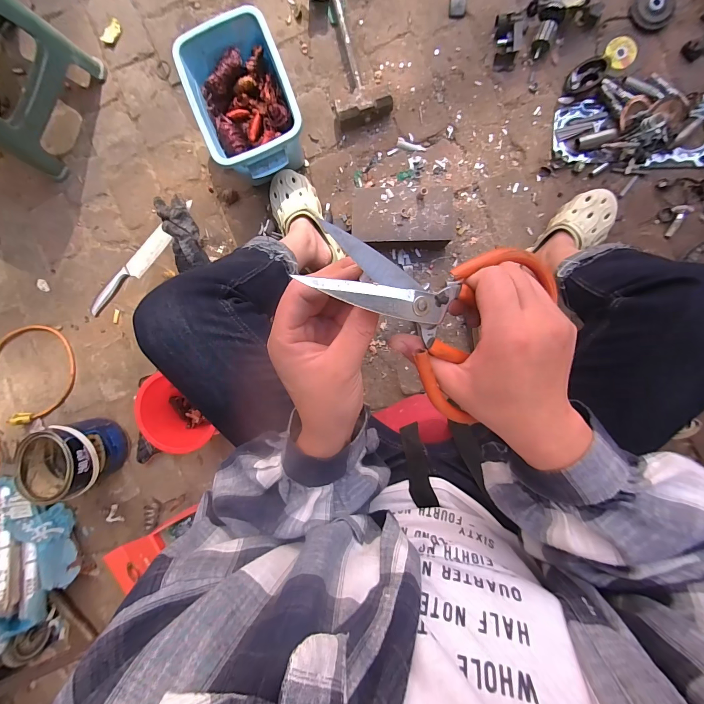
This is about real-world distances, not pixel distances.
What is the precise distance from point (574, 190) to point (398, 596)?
0.846 meters

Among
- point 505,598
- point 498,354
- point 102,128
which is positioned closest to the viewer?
point 498,354

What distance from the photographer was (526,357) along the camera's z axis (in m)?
0.203

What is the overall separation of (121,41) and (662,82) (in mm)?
1166

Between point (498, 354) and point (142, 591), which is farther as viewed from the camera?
point (142, 591)

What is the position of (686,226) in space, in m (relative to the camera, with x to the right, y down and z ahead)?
(0.693, -0.259, 0.672)

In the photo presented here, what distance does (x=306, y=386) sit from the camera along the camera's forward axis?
0.229 meters

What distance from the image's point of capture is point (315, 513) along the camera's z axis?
283 millimetres

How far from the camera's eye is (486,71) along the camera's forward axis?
27.46 inches

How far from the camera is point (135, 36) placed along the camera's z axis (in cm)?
75.0

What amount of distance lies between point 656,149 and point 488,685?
0.930m

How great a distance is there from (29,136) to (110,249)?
24.9 centimetres

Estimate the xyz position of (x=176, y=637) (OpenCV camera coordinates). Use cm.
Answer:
(-10.2, 16.7, 19.0)

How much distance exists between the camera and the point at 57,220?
811 mm

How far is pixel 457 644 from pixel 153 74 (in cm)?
113.3

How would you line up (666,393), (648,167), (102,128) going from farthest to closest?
(102,128)
(648,167)
(666,393)

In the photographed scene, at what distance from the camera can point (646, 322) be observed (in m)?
0.327

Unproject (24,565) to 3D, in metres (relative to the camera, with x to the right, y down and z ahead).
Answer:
(-0.789, 0.514, 0.783)

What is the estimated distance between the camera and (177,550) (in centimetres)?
27.8

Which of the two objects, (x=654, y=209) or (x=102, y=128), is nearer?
(x=654, y=209)

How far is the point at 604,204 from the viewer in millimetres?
638

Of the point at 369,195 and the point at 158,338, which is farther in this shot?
the point at 369,195

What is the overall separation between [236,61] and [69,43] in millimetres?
384
